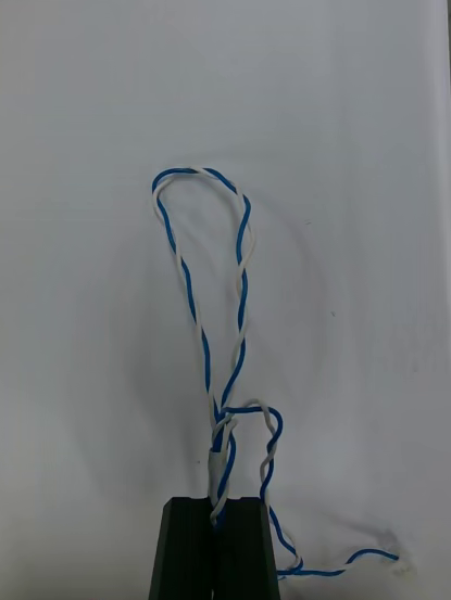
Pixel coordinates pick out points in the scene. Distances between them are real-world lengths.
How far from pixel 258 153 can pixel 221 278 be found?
0.109ft

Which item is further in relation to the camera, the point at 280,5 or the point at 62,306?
the point at 62,306

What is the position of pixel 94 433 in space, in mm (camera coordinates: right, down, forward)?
(-40, 41, 129)

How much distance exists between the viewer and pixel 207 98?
10.5 centimetres

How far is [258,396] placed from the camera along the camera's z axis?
4.81 inches

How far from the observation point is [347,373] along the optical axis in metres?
0.119

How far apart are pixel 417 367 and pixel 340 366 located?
21 millimetres

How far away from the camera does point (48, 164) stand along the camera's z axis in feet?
0.365

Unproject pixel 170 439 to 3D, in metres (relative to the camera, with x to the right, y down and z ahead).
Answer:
(-0.017, 0.042, 0.127)

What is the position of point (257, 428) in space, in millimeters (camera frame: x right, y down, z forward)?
(9, 37, 124)

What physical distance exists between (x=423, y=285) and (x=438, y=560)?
0.086 meters

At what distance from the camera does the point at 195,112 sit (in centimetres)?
10.6

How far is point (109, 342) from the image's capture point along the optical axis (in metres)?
0.121

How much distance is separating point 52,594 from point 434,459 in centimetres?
13.4

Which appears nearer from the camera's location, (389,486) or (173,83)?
(173,83)

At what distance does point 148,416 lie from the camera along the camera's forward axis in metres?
0.126

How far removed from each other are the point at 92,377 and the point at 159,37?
92 millimetres

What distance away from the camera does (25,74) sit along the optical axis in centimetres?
10.6

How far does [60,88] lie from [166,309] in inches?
2.47

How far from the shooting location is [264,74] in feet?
0.338
